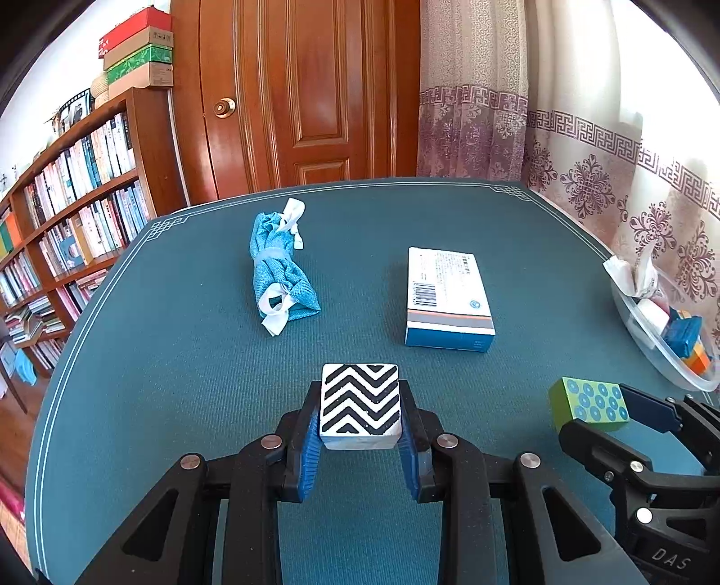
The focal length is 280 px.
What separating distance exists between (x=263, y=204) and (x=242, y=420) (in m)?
0.344

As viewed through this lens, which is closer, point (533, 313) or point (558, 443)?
point (558, 443)

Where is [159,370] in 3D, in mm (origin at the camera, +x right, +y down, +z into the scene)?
(-164, 43, 177)

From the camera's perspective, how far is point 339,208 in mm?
366

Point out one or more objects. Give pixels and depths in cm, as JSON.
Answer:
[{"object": "table", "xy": [179, 383], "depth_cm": 17.1}]

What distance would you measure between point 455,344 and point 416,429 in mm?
114

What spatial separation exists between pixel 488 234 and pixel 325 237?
8.08 inches

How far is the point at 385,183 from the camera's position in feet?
1.441

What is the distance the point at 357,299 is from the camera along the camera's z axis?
0.232 m

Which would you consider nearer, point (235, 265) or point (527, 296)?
point (527, 296)

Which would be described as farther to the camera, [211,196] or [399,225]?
[211,196]

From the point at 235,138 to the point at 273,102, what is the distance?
0.174 metres

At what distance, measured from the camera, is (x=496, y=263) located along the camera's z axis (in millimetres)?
272

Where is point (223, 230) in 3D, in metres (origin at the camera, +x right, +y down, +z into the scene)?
(-0.191, -0.119, 0.336)

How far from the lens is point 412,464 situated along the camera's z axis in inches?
2.90

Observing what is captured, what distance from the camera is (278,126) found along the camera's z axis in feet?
2.372

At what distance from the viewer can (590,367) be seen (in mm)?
171

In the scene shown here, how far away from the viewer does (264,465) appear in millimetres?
67
